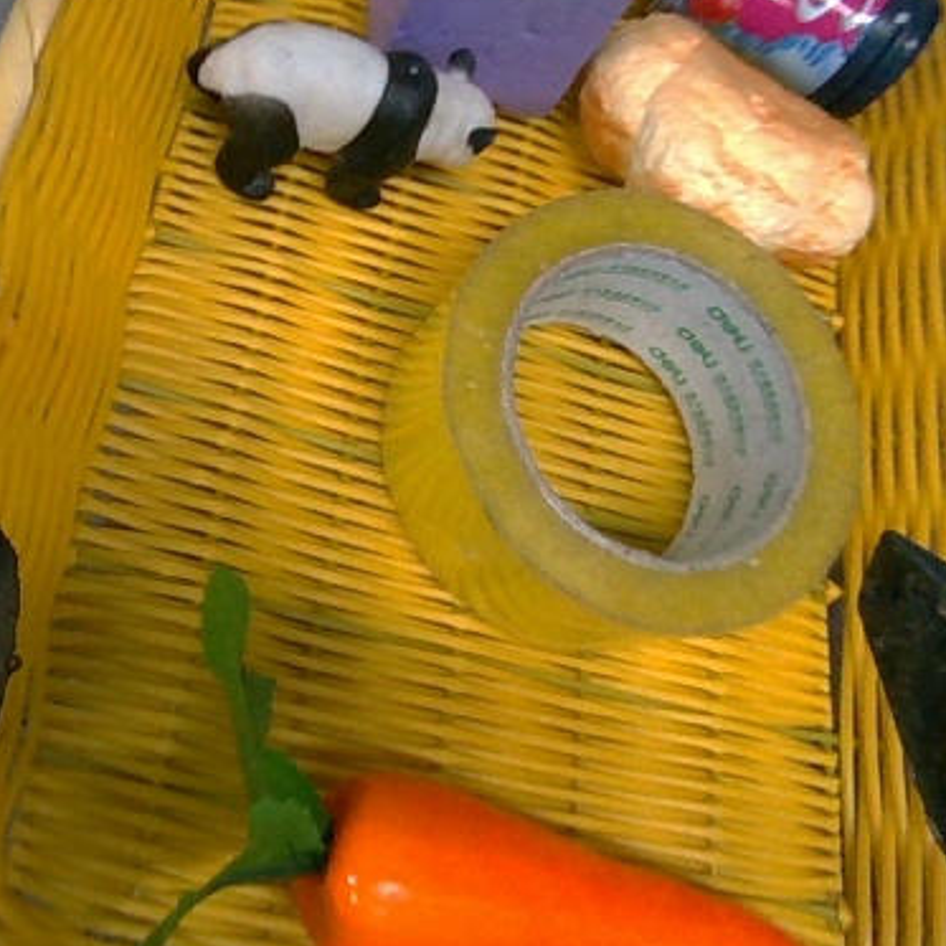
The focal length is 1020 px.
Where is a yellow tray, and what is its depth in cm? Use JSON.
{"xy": [138, 366], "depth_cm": 25.9}
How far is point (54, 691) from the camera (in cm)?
22.7
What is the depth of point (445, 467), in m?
0.228
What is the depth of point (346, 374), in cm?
27.8
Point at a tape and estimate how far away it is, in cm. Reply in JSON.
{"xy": [645, 272], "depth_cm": 26.2}
